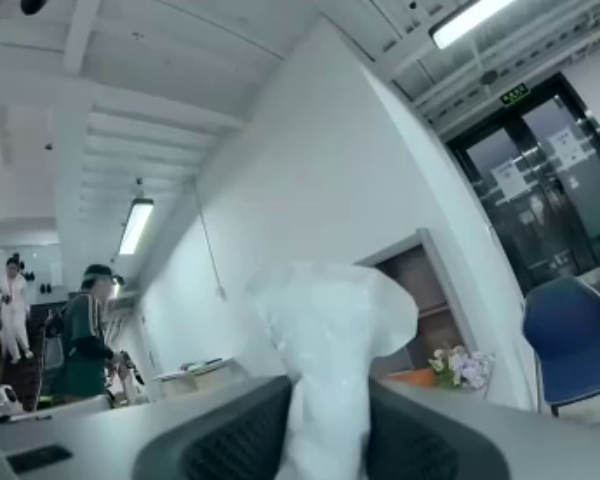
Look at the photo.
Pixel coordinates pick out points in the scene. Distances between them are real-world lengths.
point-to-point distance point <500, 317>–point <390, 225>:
0.70 m
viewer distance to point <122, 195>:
2.46 m
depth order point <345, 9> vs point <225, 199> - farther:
point <225, 199>
